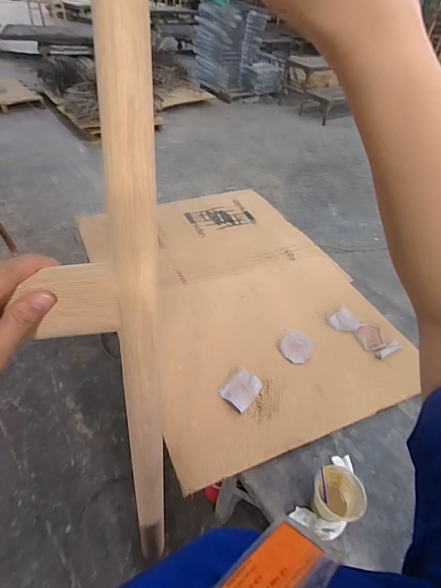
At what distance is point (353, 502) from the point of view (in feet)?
2.618

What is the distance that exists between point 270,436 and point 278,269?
2.504ft

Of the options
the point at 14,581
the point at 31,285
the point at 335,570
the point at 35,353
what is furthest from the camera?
the point at 35,353

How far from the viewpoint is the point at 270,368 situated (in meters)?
1.142

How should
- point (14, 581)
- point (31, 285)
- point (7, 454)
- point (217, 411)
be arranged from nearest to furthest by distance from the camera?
point (31, 285) < point (217, 411) < point (14, 581) < point (7, 454)

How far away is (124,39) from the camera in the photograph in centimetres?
20.4

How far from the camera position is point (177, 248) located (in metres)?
1.569

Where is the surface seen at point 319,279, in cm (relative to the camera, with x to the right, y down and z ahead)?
(42.6, -6.4, 148.7)

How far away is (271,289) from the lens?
1.430m

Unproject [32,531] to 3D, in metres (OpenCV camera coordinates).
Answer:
(-0.699, 0.885, 1.288)

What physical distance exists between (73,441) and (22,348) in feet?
2.032

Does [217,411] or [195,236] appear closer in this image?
[217,411]

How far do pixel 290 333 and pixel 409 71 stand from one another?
1.105 m

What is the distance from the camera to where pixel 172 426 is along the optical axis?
959 mm

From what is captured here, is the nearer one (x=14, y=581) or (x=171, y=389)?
(x=171, y=389)

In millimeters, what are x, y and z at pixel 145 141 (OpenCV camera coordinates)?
(-51, -105, 237)

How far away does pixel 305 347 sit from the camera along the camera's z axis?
1.211 m

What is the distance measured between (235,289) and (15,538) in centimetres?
123.3

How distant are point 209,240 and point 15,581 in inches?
57.67

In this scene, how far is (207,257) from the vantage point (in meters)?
1.545

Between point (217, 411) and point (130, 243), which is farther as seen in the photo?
point (217, 411)

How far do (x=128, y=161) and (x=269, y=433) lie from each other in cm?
90.9

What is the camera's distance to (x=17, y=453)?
1480mm
